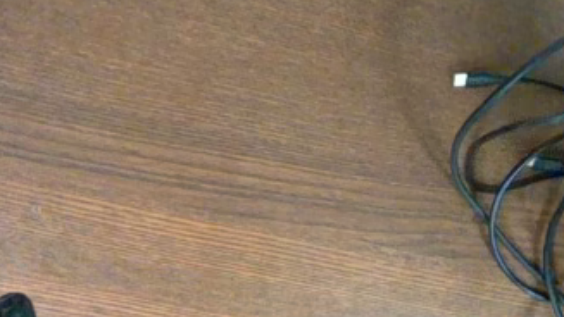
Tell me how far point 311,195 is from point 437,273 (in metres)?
0.084

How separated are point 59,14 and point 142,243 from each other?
127 mm

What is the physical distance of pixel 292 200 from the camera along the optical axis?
0.306m

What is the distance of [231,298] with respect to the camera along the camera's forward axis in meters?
0.297

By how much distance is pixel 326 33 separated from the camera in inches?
12.48

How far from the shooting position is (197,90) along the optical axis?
30.4 cm

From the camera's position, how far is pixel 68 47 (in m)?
0.296

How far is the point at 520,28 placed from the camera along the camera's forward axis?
0.335m

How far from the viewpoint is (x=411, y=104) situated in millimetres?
320

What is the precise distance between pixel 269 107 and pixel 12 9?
142mm

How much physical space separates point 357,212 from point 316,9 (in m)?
0.118

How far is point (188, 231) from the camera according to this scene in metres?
0.297

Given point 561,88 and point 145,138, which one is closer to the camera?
point 145,138

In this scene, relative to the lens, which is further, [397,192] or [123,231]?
[397,192]

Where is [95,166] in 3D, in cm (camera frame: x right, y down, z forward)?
(-9.5, 0.4, 29.3)

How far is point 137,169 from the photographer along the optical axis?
296mm

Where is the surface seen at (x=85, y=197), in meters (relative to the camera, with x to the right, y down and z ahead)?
(-0.099, 0.019, 0.291)

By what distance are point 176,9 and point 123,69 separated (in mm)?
44

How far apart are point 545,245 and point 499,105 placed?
0.086m

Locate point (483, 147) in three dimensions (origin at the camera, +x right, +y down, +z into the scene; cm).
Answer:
(12.0, -0.7, 32.5)

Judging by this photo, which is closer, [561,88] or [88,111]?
[88,111]
